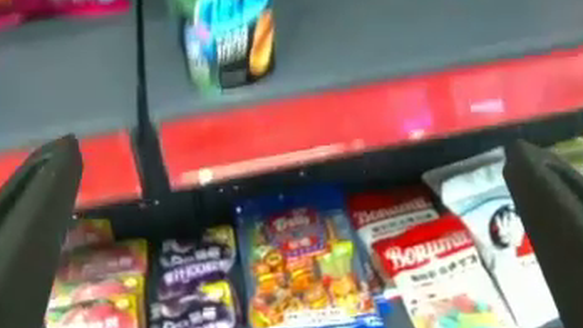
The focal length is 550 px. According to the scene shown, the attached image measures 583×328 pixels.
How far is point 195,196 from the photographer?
0.786 m

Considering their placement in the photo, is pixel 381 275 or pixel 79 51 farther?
pixel 381 275

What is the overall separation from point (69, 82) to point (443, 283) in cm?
50.3

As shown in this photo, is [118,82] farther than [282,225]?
No

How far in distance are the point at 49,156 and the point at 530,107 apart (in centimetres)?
33.4

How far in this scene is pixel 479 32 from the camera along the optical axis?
0.389m

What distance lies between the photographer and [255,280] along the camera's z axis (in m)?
0.698

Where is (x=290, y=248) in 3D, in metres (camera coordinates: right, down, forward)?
(-0.001, 0.114, 0.728)

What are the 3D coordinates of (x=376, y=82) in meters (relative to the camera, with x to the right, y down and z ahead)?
(0.053, -0.051, 0.348)

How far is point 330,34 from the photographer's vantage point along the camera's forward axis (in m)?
0.403

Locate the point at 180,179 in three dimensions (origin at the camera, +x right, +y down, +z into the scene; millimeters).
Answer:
(-71, 10, 345)

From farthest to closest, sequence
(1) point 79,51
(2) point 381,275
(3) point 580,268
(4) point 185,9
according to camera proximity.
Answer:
(2) point 381,275 → (1) point 79,51 → (4) point 185,9 → (3) point 580,268

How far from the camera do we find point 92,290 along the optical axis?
709 millimetres

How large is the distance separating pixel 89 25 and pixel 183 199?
1.226ft

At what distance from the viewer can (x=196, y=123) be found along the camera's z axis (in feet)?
1.104

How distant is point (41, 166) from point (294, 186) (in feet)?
2.323

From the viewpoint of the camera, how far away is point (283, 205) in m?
0.786

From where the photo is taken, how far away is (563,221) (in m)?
0.108

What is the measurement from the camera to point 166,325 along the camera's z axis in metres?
0.680

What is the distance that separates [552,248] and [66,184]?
4.02 inches

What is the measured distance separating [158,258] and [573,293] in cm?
71.3

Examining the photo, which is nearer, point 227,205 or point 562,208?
point 562,208

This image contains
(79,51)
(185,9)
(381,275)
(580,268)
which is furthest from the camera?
(381,275)
